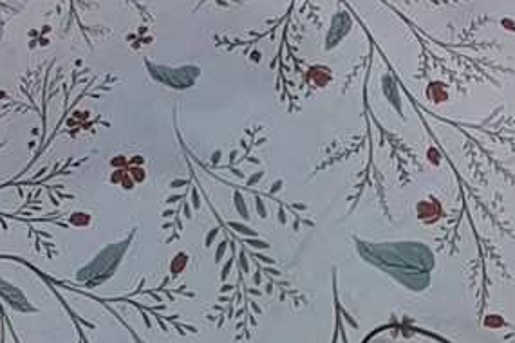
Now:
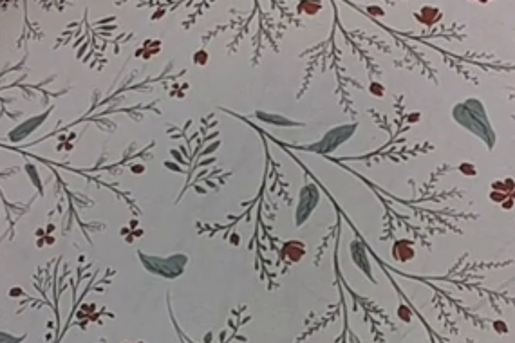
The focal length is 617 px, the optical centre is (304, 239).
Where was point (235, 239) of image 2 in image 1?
[256, 56]
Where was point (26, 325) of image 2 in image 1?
[6, 131]
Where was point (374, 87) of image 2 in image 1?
out of view
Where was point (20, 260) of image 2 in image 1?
[7, 62]
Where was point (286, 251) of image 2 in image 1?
[311, 75]
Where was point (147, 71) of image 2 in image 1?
out of view
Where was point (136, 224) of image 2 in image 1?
[145, 31]
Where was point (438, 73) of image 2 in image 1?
out of view
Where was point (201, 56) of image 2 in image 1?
out of view
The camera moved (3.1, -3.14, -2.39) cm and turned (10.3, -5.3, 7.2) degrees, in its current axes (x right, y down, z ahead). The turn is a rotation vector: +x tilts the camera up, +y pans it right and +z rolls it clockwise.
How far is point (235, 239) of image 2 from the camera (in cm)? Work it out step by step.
Match in image 1: (256, 56)
Lens distortion: too large to triangulate
Estimated depth: about 30.7 cm
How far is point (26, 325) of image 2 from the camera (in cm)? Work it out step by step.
Match in image 1: (6, 131)
Lens distortion: too large to triangulate
Estimated depth: about 30.5 cm
